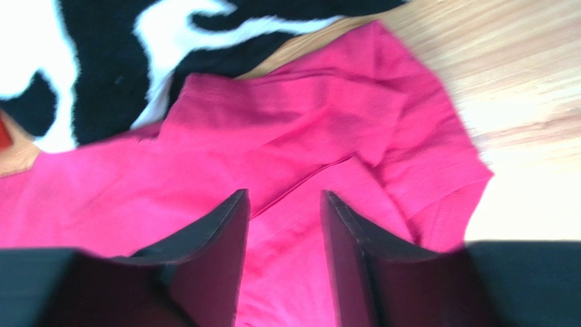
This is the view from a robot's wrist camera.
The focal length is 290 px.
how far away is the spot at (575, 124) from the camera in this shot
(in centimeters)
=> 18.8 centimeters, roughly.
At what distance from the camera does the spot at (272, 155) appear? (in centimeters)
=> I'd estimate 25.1 centimeters.
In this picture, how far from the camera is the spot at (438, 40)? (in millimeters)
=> Depth: 200 millimeters.
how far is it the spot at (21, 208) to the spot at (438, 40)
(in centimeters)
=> The distance is about 51.6 centimeters.
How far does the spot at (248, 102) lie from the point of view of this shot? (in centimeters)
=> Close to 22.1 centimeters.
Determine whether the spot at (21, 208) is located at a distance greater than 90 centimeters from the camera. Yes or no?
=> no
